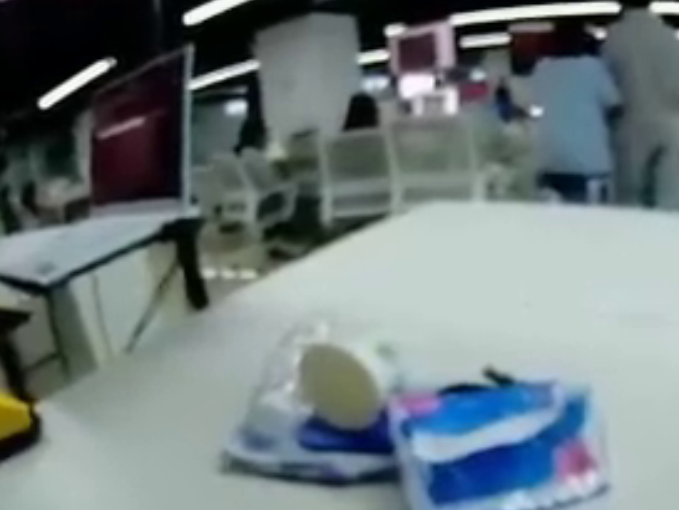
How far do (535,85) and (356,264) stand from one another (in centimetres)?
223.3

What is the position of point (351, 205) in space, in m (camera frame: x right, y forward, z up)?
(0.068, 3.021, 0.286)

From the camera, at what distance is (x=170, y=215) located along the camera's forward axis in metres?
0.743

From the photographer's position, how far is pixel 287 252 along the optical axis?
3.956 meters

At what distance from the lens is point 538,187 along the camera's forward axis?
2722 millimetres

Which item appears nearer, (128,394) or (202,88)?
(128,394)

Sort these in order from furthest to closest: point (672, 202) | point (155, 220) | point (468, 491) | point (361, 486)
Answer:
point (672, 202) > point (155, 220) > point (361, 486) > point (468, 491)

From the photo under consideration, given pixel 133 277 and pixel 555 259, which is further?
pixel 133 277

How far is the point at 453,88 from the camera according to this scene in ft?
11.815

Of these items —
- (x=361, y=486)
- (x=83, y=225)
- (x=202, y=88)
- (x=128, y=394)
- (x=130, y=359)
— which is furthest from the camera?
(x=202, y=88)

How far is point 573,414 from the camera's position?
0.306 m

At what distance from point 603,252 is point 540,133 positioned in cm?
212.1

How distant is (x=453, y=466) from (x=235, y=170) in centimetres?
433.3

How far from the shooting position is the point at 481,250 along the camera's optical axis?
85.6 cm

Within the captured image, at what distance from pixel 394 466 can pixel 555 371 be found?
0.633 feet

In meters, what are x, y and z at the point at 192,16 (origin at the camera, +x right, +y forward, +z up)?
(-1.589, 5.044, 2.555)

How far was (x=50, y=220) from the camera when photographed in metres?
4.874

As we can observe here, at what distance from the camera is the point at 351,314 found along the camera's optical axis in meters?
0.665

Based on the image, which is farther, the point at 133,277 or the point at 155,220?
the point at 133,277

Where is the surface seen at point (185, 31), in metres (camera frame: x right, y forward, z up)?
(-1.730, 5.290, 2.498)

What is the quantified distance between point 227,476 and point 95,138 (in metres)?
0.785

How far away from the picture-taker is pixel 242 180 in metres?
4.356

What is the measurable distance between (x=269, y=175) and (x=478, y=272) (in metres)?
3.460
